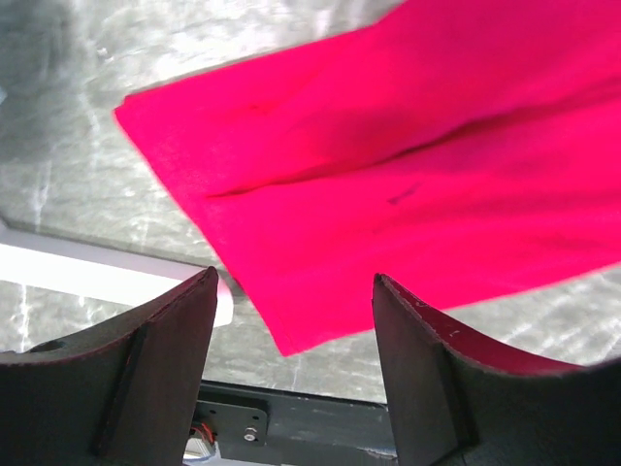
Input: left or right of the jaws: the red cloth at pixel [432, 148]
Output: right
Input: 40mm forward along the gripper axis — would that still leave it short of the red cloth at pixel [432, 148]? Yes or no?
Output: yes
